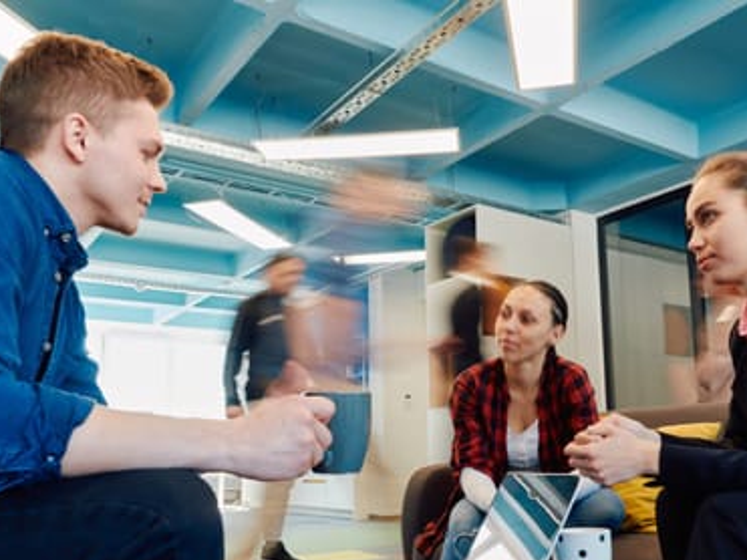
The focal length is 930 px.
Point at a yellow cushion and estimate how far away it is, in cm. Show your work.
Location: (647, 492)
Edge pixels: (621, 528), (703, 422)
Span in the image = sqrt((703 - 621)**2 + (528 - 422)**2) = 134 px
Real span ~ 33.1 cm
Distance = focal length * real span / span in the image = 930 * 33.1 / 134 = 229.7 cm
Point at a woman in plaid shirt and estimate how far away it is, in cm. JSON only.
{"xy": [518, 417], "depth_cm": 230.8}
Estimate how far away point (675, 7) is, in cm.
327.4
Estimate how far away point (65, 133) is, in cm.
126.9
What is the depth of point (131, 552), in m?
1.04
